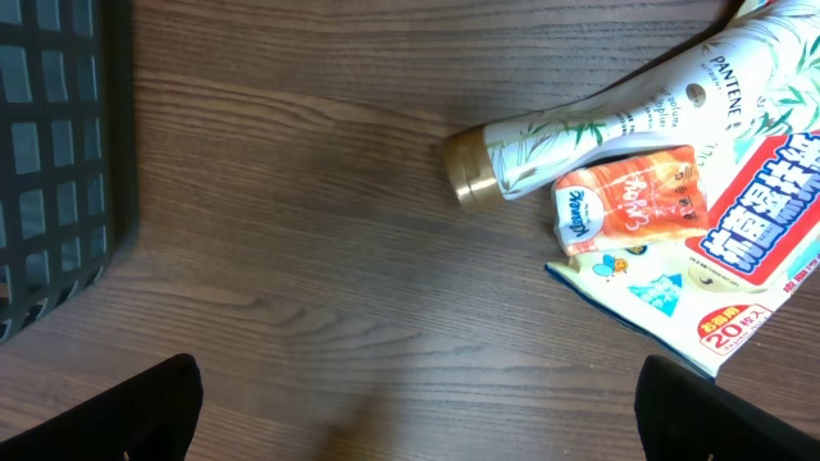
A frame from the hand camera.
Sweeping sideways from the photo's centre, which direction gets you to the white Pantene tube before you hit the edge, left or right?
Right.
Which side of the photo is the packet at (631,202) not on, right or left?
Left.
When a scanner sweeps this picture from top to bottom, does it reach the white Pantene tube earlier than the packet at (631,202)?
Yes.
